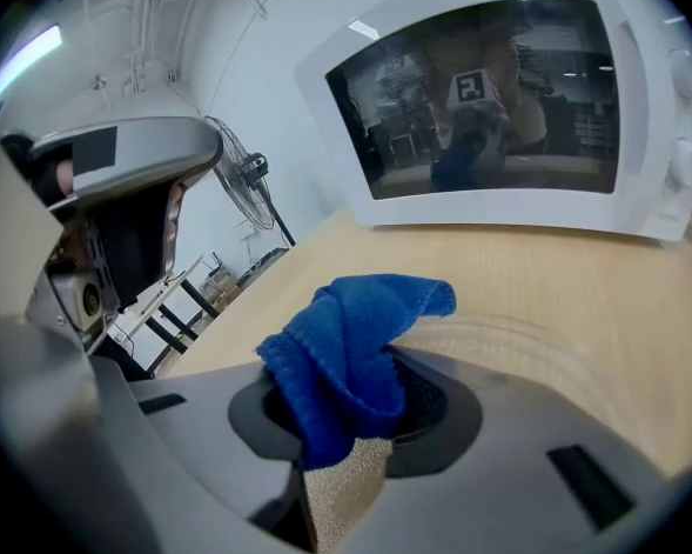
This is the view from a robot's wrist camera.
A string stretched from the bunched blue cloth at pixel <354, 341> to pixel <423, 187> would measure 18 centimetres.
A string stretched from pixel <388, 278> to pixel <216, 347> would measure 25 centimetres.
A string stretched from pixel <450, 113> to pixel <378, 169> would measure 10 centimetres.
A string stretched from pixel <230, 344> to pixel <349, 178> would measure 27 centimetres.
